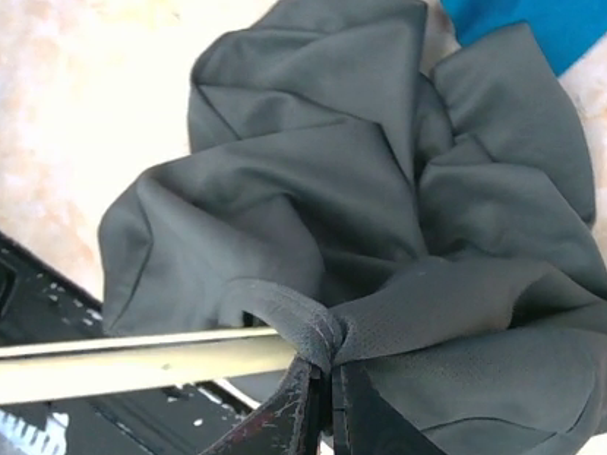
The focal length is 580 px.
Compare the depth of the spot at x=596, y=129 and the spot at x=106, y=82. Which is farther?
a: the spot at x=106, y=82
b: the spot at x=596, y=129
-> a: the spot at x=106, y=82
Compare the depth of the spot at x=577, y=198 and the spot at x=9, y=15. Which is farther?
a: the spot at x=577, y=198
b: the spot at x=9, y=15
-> b: the spot at x=9, y=15
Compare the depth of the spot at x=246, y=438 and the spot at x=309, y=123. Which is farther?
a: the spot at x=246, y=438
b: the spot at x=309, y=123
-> b: the spot at x=309, y=123
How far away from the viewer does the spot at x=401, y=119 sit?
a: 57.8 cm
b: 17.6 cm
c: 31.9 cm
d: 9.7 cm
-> c: 31.9 cm
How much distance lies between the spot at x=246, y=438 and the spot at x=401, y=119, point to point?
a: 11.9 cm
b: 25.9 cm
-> b: 25.9 cm
